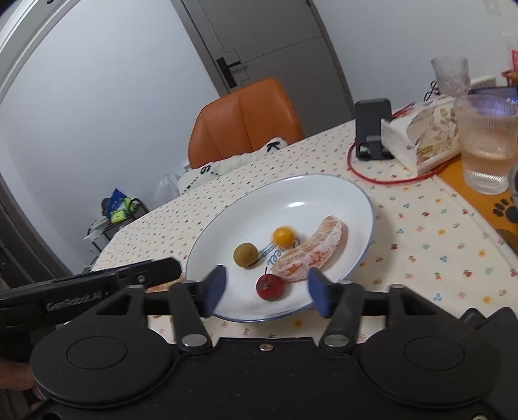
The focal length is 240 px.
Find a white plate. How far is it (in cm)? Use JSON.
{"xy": [226, 233], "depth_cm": 31.0}
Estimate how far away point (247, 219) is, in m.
0.321
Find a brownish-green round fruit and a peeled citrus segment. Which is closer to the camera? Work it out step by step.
Brownish-green round fruit: pixel (245, 255), depth ~ 25.6 cm
Peeled citrus segment: pixel (311, 254), depth ~ 21.0 cm
Compare the depths: 21.0 < 25.6
Closer to the camera: peeled citrus segment
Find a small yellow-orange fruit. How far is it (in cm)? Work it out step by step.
Position in the image: (283, 236)
Edges: (278, 247), (290, 226)
Size in pixels = sqrt((290 - 278)**2 + (247 - 226)**2) = 24 px
Actual size ~ 2.5 cm
Distance from the camera = focal length * actual size / size in pixels = 240 * 2.5 / 24 = 25.0 cm
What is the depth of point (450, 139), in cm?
23.3
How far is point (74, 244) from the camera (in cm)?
207.0
